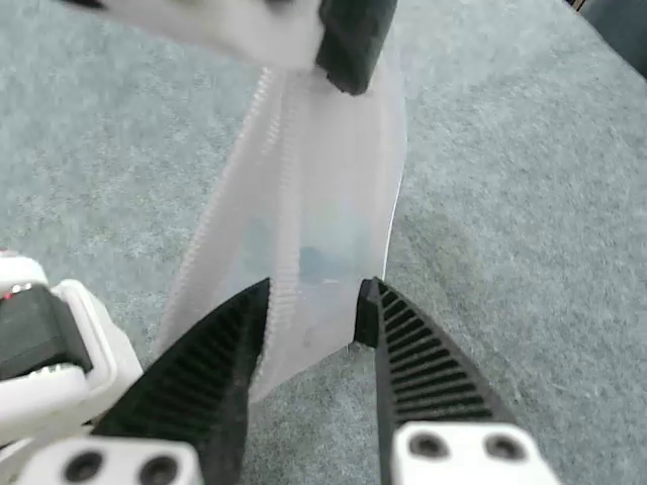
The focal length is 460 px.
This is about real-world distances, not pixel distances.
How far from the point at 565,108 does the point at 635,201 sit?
0.279 feet

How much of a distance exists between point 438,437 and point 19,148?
1.094 feet

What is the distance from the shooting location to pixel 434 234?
0.306 metres

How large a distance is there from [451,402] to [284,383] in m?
0.191

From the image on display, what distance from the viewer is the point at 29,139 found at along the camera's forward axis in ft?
1.026

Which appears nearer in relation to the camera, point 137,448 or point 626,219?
point 137,448

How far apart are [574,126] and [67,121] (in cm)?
36.7

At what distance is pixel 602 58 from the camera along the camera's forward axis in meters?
0.373

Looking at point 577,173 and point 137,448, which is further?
point 577,173

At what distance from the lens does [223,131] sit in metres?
0.324

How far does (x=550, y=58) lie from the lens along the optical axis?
0.369m

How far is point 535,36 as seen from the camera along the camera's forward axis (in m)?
0.376

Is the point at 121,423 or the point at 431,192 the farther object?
the point at 431,192

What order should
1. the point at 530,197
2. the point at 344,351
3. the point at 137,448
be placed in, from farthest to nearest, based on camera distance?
the point at 530,197 → the point at 344,351 → the point at 137,448

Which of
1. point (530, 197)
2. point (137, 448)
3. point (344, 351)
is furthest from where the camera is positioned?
point (530, 197)

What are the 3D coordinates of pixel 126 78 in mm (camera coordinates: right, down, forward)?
(-138, -115, 335)

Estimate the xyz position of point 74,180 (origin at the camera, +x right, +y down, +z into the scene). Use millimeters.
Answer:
(-160, -38, 304)

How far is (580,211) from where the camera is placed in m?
0.321

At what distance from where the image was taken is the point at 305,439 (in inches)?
10.11

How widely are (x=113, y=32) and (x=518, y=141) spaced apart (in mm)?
313

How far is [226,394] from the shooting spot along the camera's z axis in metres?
0.095

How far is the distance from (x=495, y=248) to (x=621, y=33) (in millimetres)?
236

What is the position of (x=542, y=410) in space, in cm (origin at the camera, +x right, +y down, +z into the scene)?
(13.2, 10.2, 27.0)
